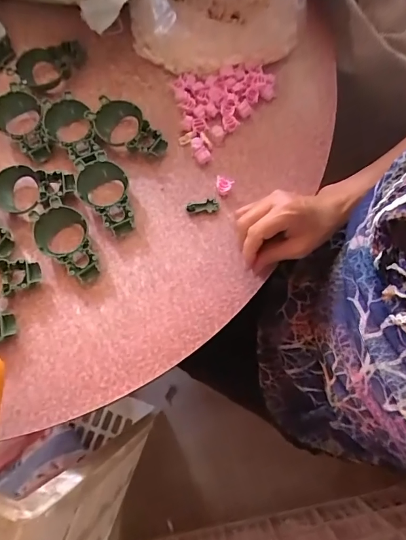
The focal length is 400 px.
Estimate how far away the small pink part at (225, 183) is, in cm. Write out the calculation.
Edges: (220, 175), (220, 194)
Physical span ≈ 2.3 cm
Apparent span = 194 - 175 = 19 px
Depth = focal length × physical span / apparent span = 400 × 2.3 / 19 = 48.4 cm
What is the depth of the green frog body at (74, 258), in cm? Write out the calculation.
Edges: (60, 206), (84, 281)
Physical span ≈ 9.0 cm
Apparent span = √((84 - 60)² + (281 - 206)²) = 79 px
Depth = focal length × physical span / apparent span = 400 × 9.0 / 79 = 45.6 cm
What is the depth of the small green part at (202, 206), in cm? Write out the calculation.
Edges: (186, 206), (219, 206)
Physical span ≈ 3.9 cm
Apparent span = 219 - 186 = 33 px
Depth = focal length × physical span / apparent span = 400 × 3.9 / 33 = 47.3 cm
